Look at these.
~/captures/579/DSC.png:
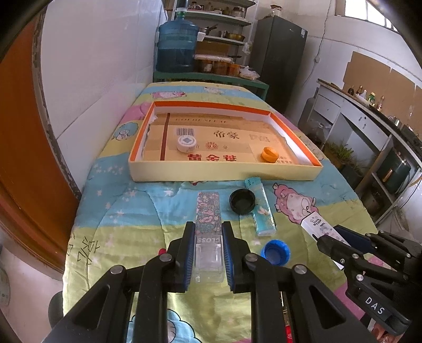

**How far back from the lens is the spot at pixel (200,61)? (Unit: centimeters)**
87 cm.

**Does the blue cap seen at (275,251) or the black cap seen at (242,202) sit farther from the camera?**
The black cap is deeper.

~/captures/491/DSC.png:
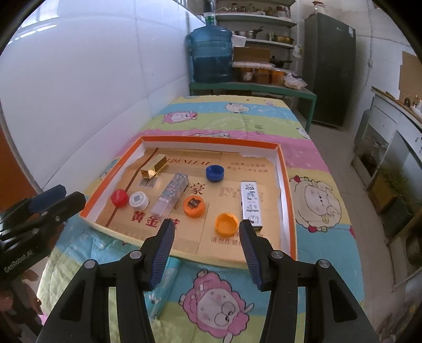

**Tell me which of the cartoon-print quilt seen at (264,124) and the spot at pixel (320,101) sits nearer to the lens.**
That would be the cartoon-print quilt seen at (264,124).

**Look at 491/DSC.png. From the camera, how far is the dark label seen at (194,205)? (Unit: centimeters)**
I'd estimate 22 cm.

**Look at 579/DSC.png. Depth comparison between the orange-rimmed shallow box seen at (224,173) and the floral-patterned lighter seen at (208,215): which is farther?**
The orange-rimmed shallow box is farther.

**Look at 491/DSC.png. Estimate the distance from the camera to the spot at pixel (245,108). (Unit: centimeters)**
Maybe 53 cm.

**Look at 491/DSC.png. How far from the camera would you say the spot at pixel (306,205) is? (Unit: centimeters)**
Looks like 22 cm.

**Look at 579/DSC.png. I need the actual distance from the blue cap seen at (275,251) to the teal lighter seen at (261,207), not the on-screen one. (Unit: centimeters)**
I get 5 cm.

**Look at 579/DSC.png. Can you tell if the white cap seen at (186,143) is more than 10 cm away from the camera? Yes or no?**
yes

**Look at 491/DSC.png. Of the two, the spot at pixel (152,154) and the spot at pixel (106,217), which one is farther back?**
The spot at pixel (152,154) is further.

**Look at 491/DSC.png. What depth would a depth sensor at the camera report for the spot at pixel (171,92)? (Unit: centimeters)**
I'd say 65 cm.

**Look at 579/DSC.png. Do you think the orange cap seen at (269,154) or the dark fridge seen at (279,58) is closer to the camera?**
The orange cap, by the look of it.

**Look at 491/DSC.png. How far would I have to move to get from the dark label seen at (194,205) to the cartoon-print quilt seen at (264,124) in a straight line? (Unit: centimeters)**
Just about 34 cm.

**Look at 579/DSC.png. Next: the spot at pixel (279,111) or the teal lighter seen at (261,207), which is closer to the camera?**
The teal lighter seen at (261,207) is nearer.

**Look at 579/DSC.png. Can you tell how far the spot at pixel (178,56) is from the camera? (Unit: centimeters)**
It's roughly 79 cm from the lens.

